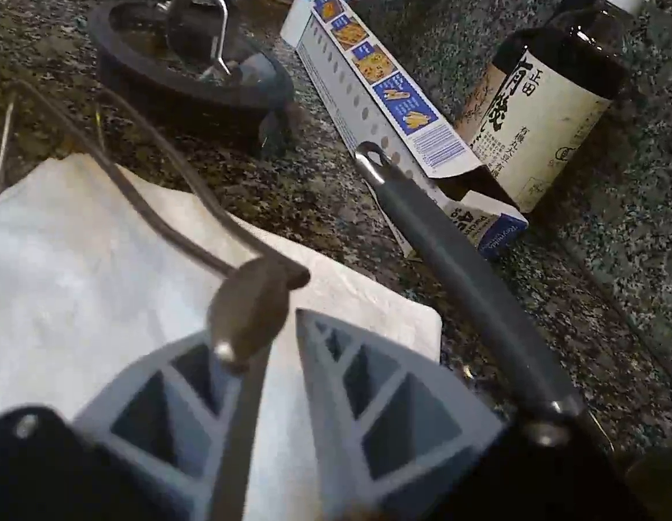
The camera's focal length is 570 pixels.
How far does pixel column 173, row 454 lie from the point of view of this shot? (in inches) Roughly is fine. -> 3in from the camera.
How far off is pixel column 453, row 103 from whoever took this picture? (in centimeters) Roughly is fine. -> It's about 61cm away.
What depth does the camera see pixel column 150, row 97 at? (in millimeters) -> It's 332mm away.
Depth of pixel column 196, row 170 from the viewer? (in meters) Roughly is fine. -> It's 0.32m away.
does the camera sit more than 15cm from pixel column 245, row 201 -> yes
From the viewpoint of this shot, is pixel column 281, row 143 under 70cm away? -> yes
